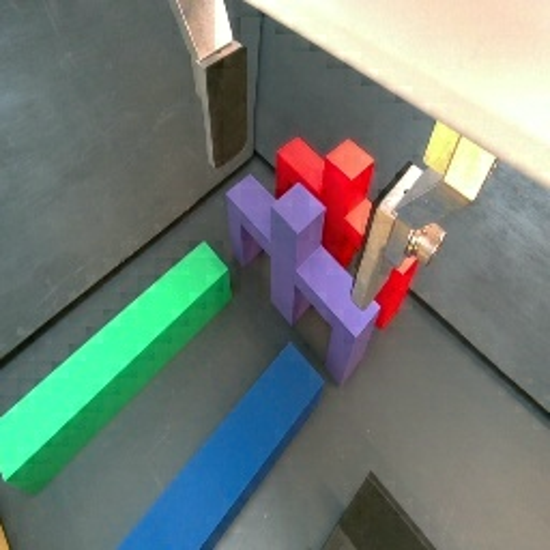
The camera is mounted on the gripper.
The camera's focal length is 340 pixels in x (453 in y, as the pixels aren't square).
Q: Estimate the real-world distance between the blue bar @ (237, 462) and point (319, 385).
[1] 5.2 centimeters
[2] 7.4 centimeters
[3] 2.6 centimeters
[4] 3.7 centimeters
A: 2
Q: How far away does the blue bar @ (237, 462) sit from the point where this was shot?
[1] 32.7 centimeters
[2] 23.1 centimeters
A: 2
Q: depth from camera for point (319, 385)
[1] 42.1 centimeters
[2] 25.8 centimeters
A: 2
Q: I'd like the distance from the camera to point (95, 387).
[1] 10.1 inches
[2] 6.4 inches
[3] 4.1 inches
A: 1
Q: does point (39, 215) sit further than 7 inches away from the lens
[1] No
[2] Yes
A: 2
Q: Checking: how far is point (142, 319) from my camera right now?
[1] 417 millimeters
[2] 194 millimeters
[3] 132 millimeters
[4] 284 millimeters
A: 4
